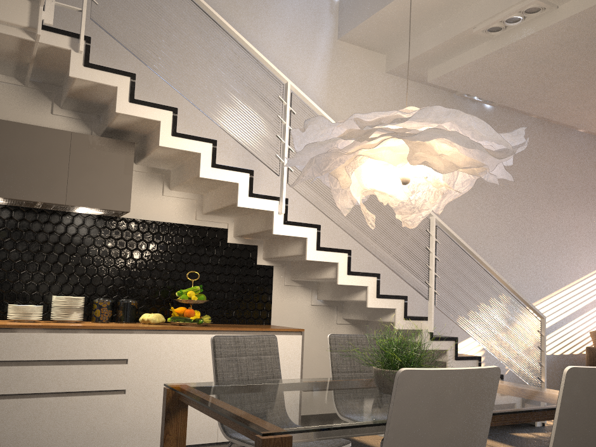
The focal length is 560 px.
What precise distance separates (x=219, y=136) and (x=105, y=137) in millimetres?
988

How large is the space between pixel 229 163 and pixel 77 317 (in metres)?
1.84

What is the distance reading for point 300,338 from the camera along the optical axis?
4472mm

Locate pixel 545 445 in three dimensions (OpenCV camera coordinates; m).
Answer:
(2.06, 1.84, 4.59)

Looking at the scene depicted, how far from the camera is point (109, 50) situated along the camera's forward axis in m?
4.58

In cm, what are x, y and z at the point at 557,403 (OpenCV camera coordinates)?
(90, 63, 193)

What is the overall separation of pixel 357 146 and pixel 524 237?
16.6 ft

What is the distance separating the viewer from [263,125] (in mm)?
4122

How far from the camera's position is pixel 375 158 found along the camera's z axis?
242cm

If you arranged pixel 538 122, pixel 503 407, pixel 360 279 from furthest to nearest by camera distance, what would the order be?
pixel 538 122 → pixel 360 279 → pixel 503 407

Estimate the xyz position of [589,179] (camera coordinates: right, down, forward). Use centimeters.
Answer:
(395, -60, 761)

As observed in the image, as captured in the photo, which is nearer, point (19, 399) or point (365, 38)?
point (19, 399)

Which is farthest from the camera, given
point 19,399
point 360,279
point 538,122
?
point 538,122

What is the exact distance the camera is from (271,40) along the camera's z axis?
534 centimetres

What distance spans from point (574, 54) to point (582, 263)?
3290 millimetres

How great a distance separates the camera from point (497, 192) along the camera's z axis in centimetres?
668

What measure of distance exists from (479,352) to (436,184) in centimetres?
418

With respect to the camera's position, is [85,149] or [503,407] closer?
[503,407]

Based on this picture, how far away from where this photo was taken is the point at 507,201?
6.75 meters

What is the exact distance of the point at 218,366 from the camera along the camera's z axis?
2.73m

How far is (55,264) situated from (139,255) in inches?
24.7

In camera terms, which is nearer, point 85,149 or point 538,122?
point 85,149

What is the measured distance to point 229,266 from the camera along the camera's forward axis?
4.88m
